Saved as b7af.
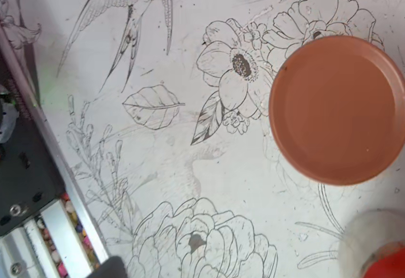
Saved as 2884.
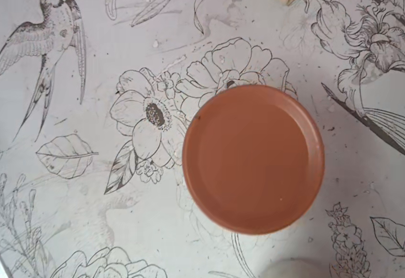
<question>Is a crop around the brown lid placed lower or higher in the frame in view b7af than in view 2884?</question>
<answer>Higher</answer>
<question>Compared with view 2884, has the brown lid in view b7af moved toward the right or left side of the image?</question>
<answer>Right</answer>
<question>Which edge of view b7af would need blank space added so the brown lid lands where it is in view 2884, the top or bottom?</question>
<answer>Top</answer>
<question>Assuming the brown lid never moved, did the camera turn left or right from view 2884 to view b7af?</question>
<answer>Left</answer>
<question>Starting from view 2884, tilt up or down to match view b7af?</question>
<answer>Down</answer>
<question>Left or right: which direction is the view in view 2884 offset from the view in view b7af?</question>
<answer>Right</answer>
